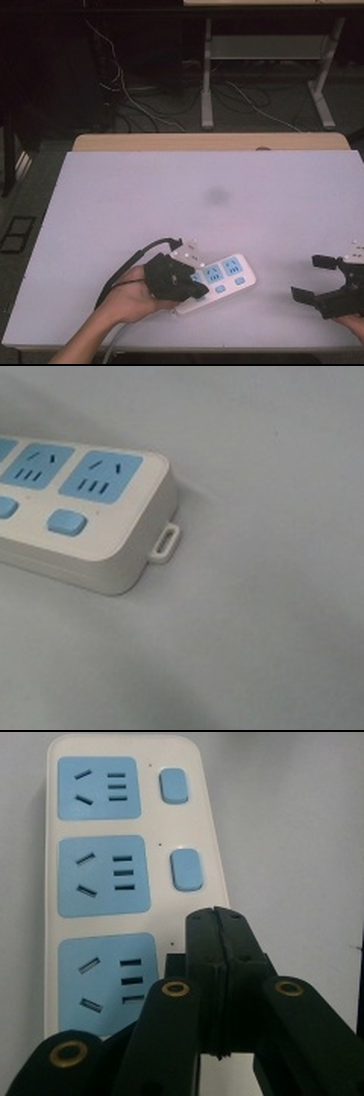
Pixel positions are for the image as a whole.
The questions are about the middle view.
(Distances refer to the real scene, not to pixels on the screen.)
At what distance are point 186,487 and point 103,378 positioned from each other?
0.15 m

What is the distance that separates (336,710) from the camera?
0.16m

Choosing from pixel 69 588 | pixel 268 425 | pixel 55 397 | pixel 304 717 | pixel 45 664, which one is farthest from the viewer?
pixel 55 397

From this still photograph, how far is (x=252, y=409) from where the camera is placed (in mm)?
276

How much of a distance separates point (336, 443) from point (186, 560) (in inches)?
4.19

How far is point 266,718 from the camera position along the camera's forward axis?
0.529 feet

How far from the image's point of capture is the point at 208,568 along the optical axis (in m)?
0.21

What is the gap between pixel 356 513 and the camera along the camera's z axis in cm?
21.2

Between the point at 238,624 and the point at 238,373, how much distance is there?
0.19 meters

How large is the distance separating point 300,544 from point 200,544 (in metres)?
0.05

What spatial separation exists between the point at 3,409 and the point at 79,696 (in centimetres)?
25.9

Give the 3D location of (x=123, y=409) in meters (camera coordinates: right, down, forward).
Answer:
(-0.041, -0.098, 0.303)

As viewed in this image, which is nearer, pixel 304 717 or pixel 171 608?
pixel 304 717

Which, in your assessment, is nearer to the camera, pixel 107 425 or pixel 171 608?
pixel 171 608

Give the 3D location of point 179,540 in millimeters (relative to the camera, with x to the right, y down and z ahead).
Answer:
(-2, -4, 220)

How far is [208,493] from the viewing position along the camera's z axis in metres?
0.24

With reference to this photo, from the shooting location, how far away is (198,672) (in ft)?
0.58

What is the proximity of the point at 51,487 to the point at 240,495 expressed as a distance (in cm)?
9.7

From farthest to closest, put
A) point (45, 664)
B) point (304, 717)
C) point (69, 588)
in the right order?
1. point (69, 588)
2. point (45, 664)
3. point (304, 717)

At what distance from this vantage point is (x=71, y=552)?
0.19 meters

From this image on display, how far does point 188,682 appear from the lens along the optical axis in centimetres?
17.4

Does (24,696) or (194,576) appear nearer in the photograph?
(24,696)

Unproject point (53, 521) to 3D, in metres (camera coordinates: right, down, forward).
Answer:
(-0.060, -0.012, 0.197)
